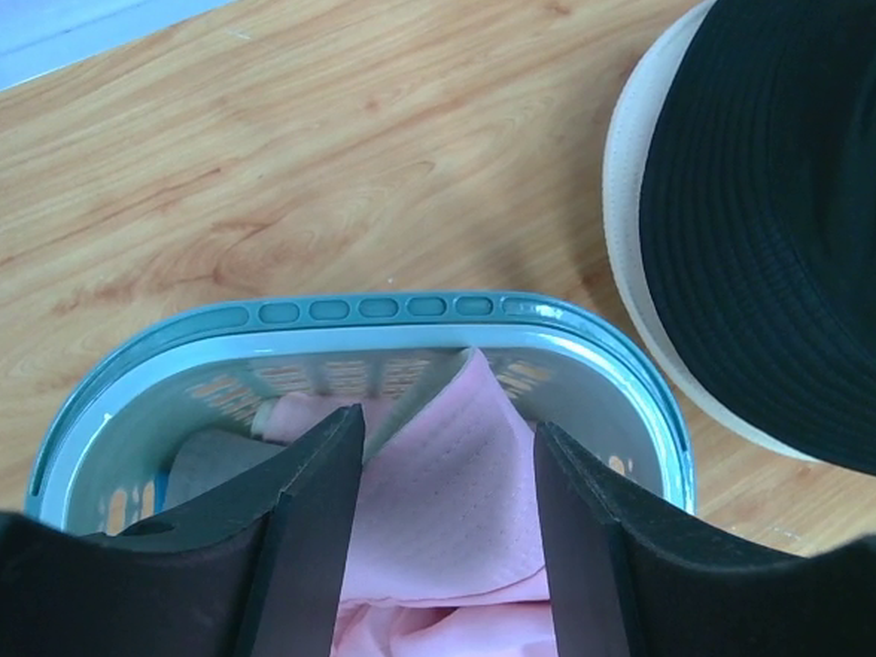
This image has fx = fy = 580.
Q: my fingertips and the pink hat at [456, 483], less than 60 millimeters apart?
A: yes
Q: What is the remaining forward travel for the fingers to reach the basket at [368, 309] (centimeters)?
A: around 4.3 centimeters
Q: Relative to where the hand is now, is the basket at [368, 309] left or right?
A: left
